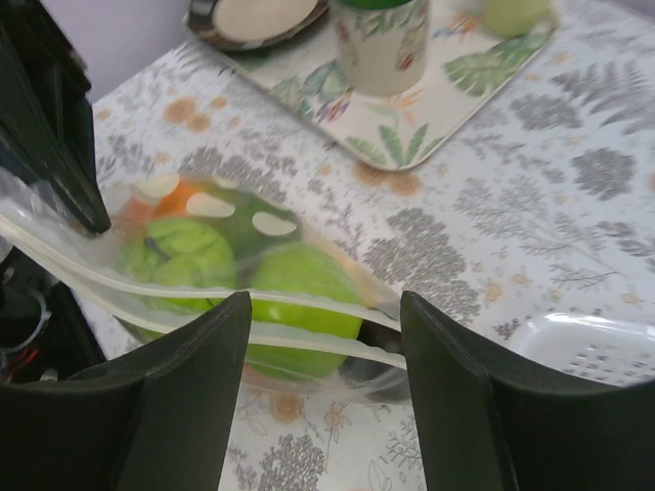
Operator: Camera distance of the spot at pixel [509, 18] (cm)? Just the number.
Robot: 45.7
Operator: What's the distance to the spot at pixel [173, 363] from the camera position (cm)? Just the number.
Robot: 8.2
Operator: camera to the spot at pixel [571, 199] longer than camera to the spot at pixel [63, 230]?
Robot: yes
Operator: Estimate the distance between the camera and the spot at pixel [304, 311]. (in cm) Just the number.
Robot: 20.5
